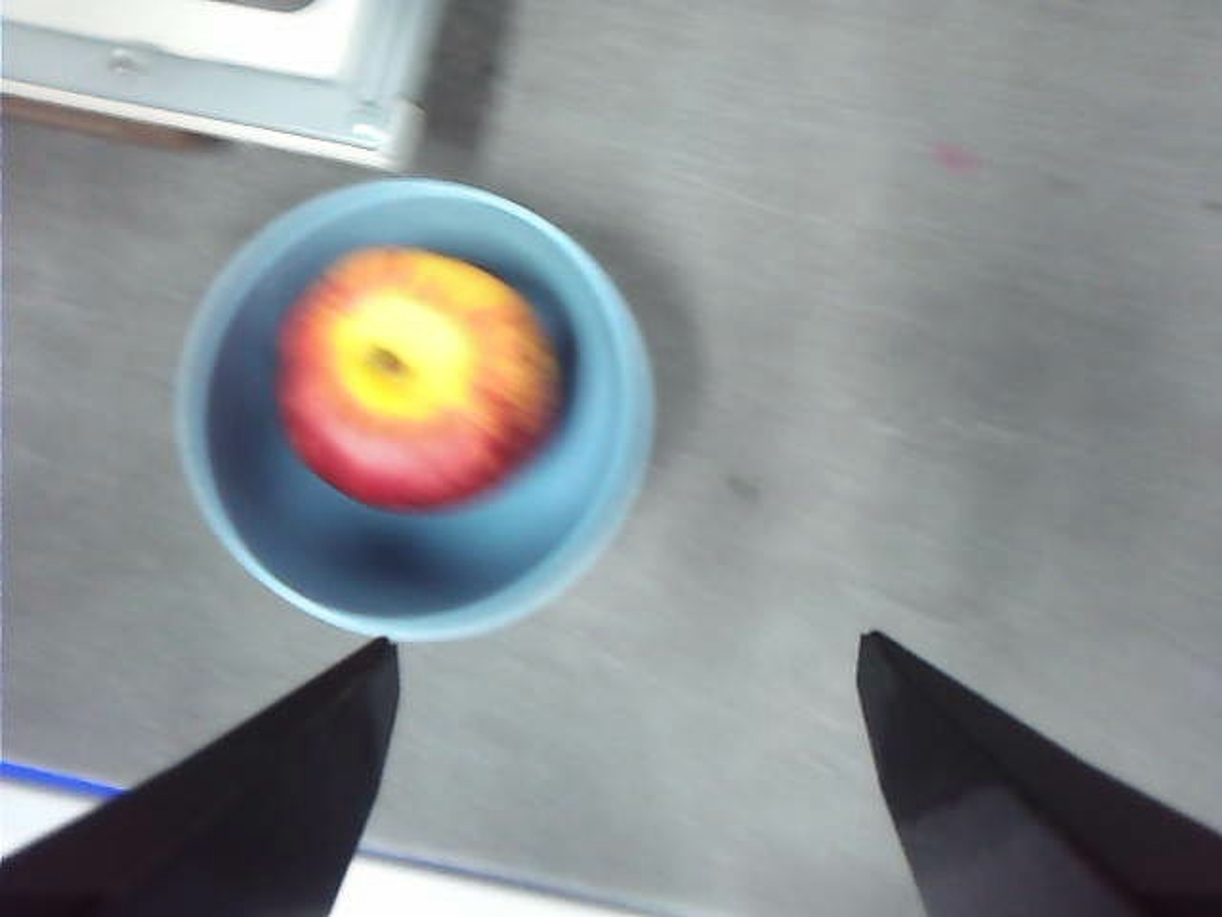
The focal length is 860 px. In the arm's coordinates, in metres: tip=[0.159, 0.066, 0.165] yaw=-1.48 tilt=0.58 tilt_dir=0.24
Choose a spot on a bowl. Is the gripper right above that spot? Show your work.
Bowl: at (461, 572)
Where the gripper would land: (671, 645)
Error right in the image ~ -0.059 m
Error up in the image ~ 0.020 m
Image right, in the arm's axes = (cos(yaw), sin(yaw)) = (cos(-1.48), sin(-1.48)) = (0.091, -0.996)
Image up, in the arm's axes = (-sin(yaw), cos(yaw)) = (0.996, 0.091)
Move = error right * image right + error up * image up = -0.059 * (0.091, -0.996) + 0.020 * (0.996, 0.091) = (0.015, 0.061) m
New position = tip + move = (0.159, 0.066) + (0.015, 0.061) = (0.174, 0.127) m
Length of the move = sqrt(0.015**2 + 0.061**2) = 0.063 m
Lined up (within 0.02 m)? 0.063 >= 0.02, so no
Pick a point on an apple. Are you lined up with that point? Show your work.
Apple: at (417, 383)
Where the gripper would land: (671, 645)
Error right in the image ~ -0.061 m
Error up in the image ~ 0.065 m
Image right, in the arm's axes = (cos(yaw), sin(yaw)) = (cos(-1.48), sin(-1.48)) = (0.091, -0.996)
Image up, in the arm's axes = (-sin(yaw), cos(yaw)) = (0.996, 0.091)
Move = error right * image right + error up * image up = -0.061 * (0.091, -0.996) + 0.065 * (0.996, 0.091) = (0.059, 0.067) m
New position = tip + move = (0.159, 0.066) + (0.059, 0.067) = (0.218, 0.133) m
Length of the move = sqrt(0.059**2 + 0.067**2) = 0.089 m
Lined up (within 0.02 m)? 0.089 >= 0.02, so no
